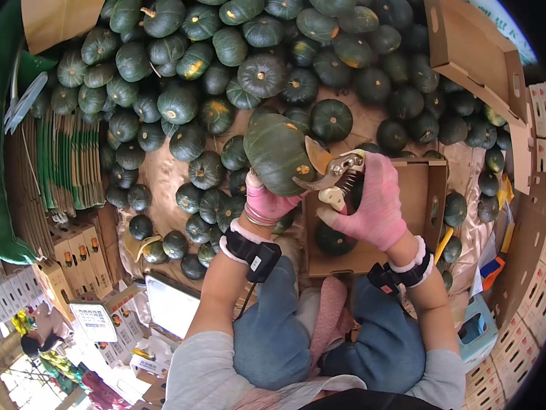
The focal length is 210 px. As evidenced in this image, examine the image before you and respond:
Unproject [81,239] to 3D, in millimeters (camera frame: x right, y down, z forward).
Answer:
(-667, 122, 497)

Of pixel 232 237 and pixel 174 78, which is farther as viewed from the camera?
pixel 174 78

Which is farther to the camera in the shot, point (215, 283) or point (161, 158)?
point (161, 158)

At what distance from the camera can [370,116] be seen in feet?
1.54

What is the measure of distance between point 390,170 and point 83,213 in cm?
94.8

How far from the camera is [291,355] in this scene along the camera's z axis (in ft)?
0.75

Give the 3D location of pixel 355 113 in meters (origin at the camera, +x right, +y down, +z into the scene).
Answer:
(0.219, -0.236, 0.478)

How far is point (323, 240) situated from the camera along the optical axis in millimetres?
464

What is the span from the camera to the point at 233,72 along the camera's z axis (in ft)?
1.45

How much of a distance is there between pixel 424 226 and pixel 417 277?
29.0 cm

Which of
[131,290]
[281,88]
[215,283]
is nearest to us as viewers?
[215,283]

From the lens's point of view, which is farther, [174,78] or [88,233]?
[88,233]

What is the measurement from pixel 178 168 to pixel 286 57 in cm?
44.9

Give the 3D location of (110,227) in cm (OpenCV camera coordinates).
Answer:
(-65.9, 9.1, 65.8)

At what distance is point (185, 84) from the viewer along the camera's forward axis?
456mm

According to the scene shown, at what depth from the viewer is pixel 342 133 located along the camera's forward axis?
454mm

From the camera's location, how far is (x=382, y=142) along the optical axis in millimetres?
450

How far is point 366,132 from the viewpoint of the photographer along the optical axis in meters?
0.48

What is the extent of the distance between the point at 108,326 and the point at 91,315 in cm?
7.5

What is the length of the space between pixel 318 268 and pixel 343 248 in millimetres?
100

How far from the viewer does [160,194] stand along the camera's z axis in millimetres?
626

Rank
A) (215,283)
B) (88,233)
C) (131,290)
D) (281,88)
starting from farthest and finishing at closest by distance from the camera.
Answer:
(131,290) → (88,233) → (281,88) → (215,283)

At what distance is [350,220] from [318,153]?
0.337ft
